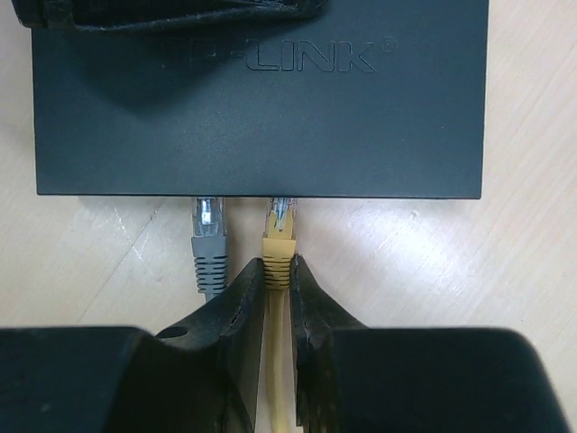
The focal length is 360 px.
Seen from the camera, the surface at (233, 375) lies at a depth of 6.7 cm.
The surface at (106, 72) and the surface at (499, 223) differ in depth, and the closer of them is the surface at (106, 72).
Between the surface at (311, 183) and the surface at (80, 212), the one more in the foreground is the surface at (311, 183).
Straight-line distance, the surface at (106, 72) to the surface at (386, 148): 10.1 cm.
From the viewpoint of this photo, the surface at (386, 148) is 12.6 cm away.
